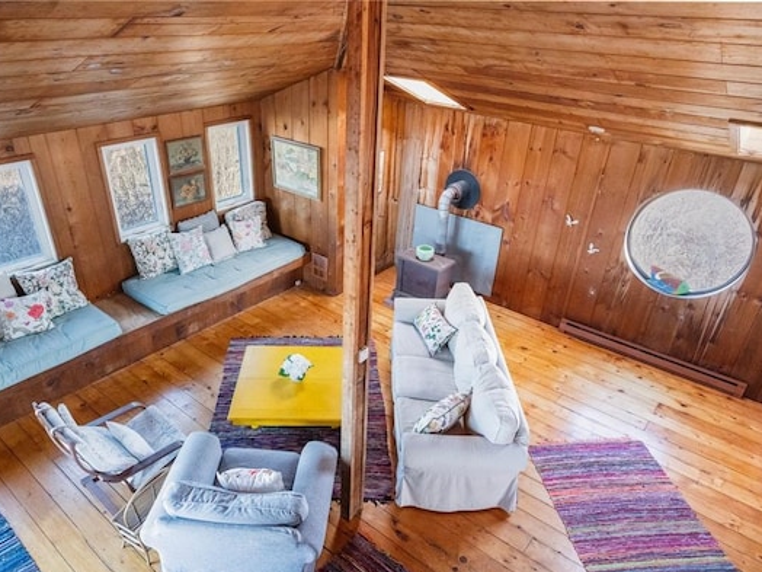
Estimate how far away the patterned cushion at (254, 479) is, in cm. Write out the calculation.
Opposite edges: (215, 479), (284, 482)
Actual size: about 34.0 cm
Size in pixels = sqrt((284 - 215)^2 + (482 - 479)^2) = 69 px
Focal length: about 530 px
Distance = focal length * actual size / size in pixels = 530 * 34.0 / 69 = 261.2 cm
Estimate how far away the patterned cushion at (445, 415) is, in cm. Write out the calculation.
Opposite edges: (419, 433), (468, 393)
Actual size: about 37.8 cm
Size in pixels = sqrt((468 - 419)^2 + (433 - 393)^2) = 63 px
Distance = focal length * actual size / size in pixels = 530 * 37.8 / 63 = 318.0 cm
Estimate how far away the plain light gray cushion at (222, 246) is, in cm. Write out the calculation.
Opposite edges: (214, 229), (226, 259)
Actual size: about 32.4 cm
Size in pixels = sqrt((226 - 214)^2 + (259 - 229)^2) = 32 px
Distance = focal length * actual size / size in pixels = 530 * 32.4 / 32 = 536.6 cm
